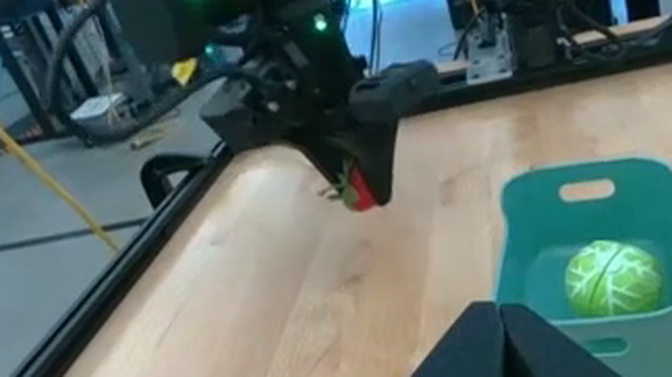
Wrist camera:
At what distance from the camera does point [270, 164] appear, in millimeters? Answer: Depth: 740 mm.
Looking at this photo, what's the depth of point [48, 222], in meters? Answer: Point [48, 222] sits about 3.478 m away.
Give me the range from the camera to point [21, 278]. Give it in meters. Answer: The depth is 2.994 m.
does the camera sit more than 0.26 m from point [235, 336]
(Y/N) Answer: Y
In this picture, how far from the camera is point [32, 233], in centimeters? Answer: 342.6 cm, roughly.
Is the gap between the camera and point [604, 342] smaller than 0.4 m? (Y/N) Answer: Y
